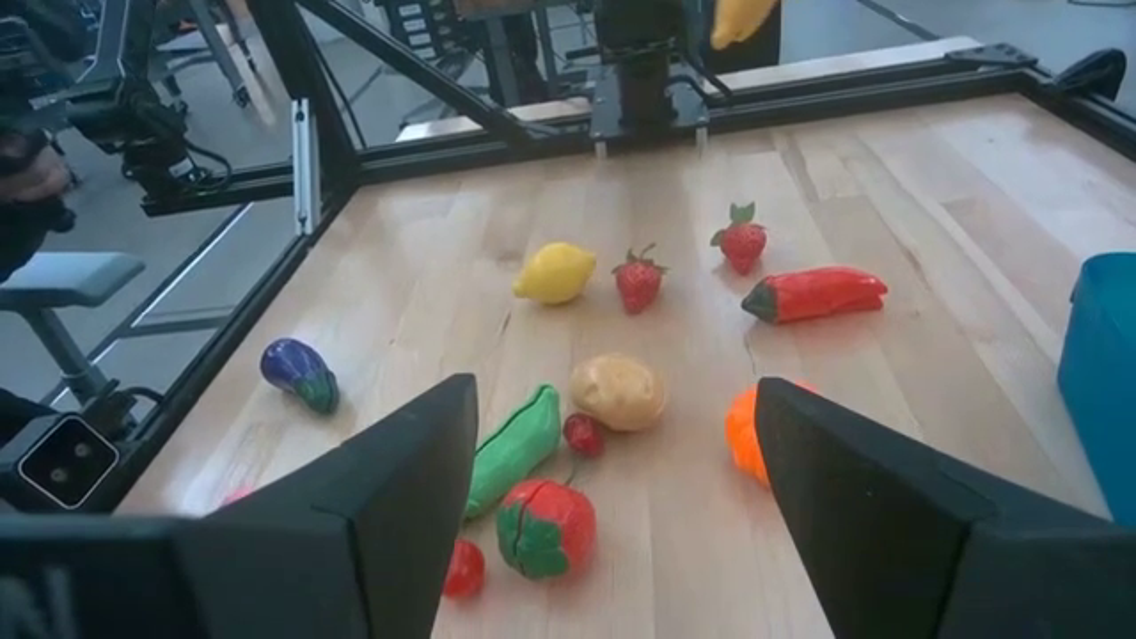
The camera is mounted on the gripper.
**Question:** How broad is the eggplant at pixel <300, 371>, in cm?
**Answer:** 3.0 centimeters

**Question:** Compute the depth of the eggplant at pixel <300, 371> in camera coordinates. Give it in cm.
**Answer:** 38.3 centimeters

